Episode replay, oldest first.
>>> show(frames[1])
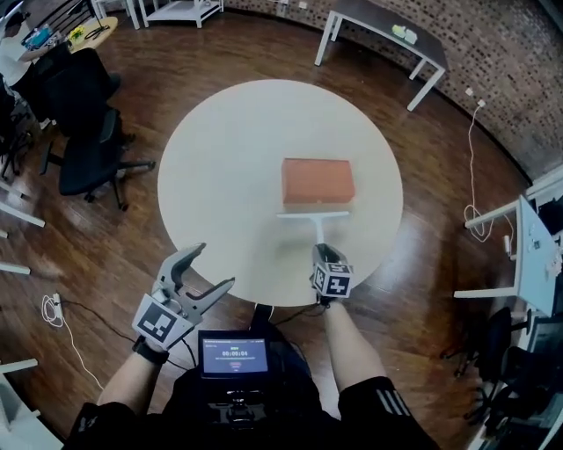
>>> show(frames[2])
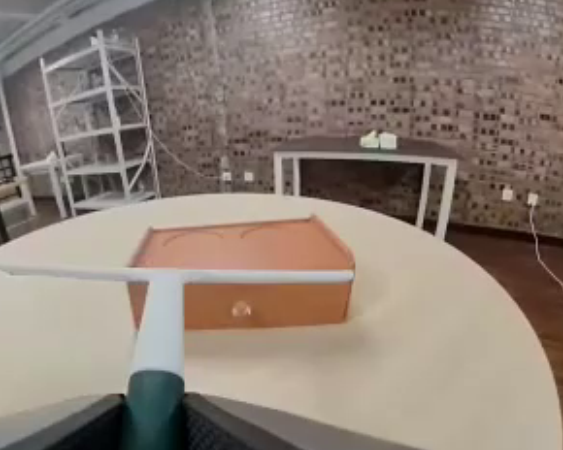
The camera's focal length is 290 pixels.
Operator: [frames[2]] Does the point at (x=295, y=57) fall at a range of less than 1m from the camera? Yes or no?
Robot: No
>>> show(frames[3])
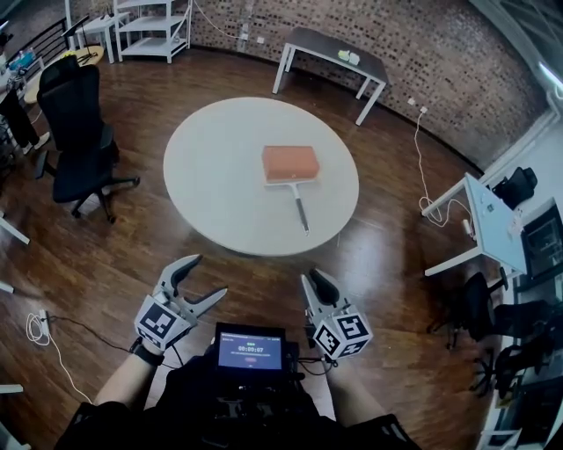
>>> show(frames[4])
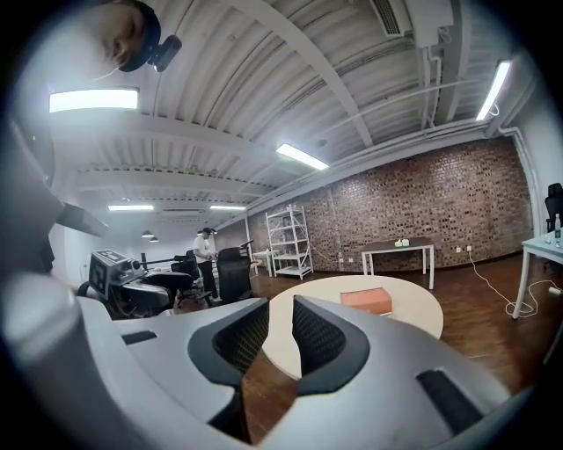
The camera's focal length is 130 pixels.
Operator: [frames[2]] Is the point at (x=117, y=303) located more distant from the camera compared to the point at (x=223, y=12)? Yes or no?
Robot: No
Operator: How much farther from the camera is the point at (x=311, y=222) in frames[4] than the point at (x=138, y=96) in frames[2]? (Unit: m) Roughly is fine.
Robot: 0.8
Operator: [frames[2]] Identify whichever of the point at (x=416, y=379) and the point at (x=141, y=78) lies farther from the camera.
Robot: point at (x=141, y=78)
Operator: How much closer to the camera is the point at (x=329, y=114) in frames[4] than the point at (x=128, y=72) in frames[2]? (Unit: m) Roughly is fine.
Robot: 1.1
